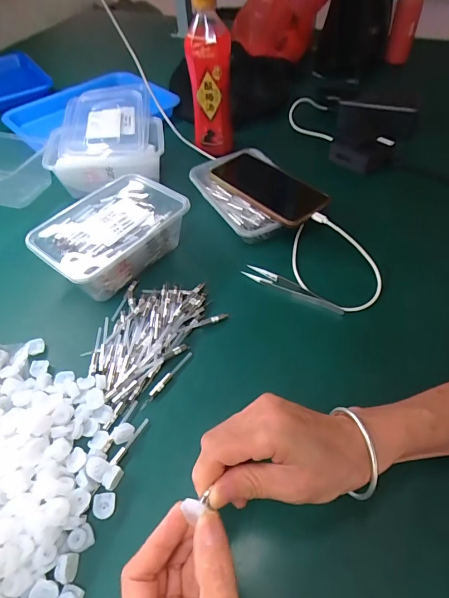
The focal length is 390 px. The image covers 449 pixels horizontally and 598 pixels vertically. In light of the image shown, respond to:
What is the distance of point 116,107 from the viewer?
0.629 meters

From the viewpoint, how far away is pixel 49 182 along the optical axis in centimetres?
64.1

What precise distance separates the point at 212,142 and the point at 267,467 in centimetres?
53.3

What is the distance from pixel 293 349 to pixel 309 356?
0.019 meters

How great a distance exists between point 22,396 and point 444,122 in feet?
4.183

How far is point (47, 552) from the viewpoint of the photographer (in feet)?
0.932

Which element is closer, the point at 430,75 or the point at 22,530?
the point at 22,530

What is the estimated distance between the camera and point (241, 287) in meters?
0.464

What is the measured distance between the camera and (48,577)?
281 millimetres

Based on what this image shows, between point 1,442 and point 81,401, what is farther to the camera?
point 81,401

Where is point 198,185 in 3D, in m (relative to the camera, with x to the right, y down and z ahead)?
(-0.037, -0.163, 0.554)

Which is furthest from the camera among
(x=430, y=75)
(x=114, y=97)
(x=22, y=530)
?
(x=430, y=75)

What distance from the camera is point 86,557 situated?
0.295 m

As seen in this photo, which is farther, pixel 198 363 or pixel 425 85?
pixel 425 85

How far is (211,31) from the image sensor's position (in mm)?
527

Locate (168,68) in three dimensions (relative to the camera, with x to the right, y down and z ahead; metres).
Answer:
(-0.173, -0.712, 1.194)

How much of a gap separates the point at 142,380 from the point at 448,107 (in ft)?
3.887

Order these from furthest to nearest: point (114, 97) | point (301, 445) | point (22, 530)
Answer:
point (114, 97) → point (22, 530) → point (301, 445)

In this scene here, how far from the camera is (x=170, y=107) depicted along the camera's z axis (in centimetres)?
75.9

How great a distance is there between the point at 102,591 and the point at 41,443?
12.1cm

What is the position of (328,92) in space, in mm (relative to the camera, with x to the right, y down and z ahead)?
(198, -393, 735)

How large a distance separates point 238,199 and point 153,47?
0.919 m

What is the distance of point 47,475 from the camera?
0.310 m
